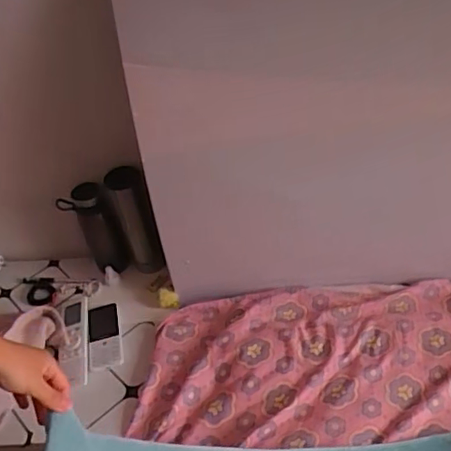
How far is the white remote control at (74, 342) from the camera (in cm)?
95.3
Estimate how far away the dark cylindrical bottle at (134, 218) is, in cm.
99.4
